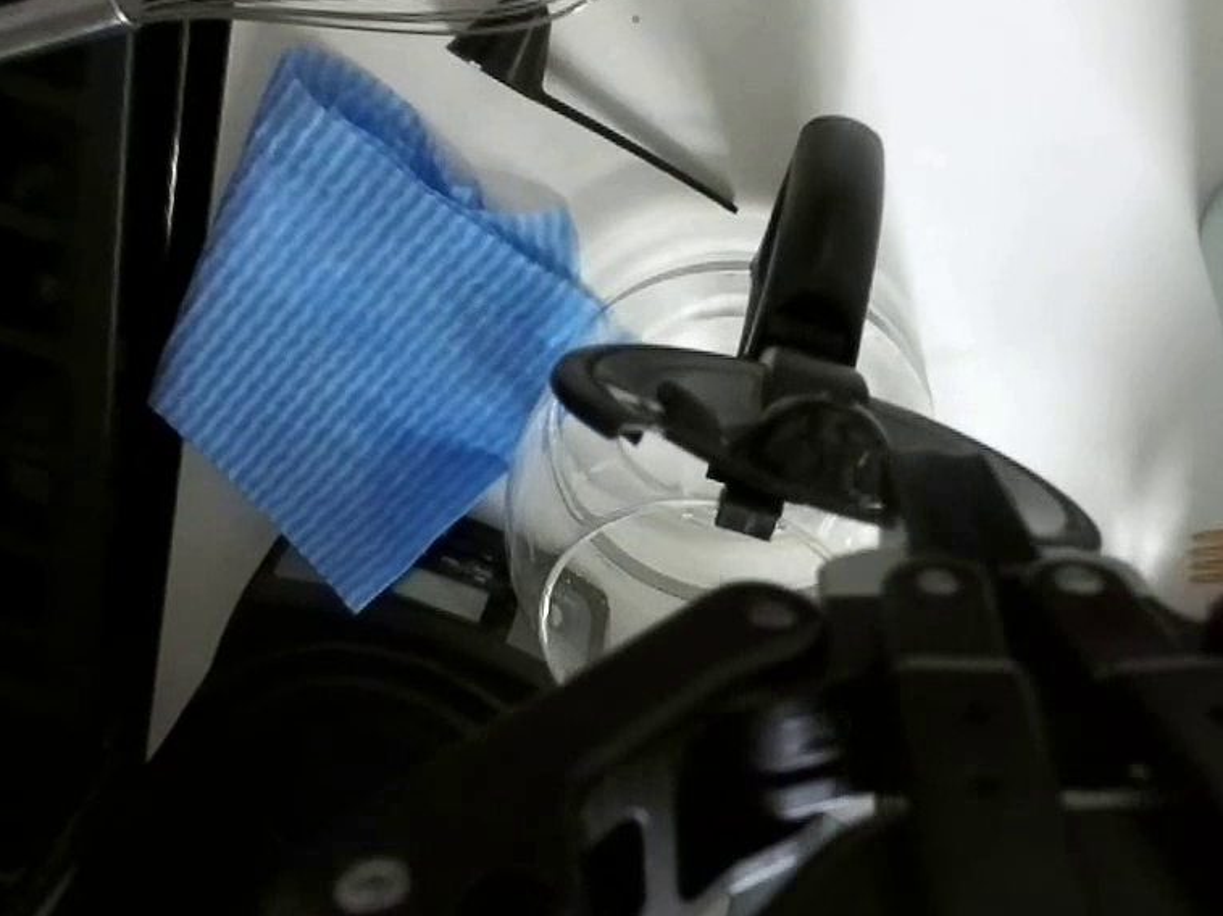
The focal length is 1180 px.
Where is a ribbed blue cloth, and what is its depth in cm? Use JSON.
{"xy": [381, 310], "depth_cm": 46.9}
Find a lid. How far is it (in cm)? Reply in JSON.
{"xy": [817, 445], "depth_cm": 23.8}
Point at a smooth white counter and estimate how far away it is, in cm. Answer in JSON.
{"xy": [1010, 52], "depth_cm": 39.7}
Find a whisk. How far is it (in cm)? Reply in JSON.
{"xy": [125, 2], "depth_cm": 37.5}
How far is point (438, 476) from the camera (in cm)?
49.1
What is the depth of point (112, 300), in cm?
45.5
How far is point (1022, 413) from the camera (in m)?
0.456
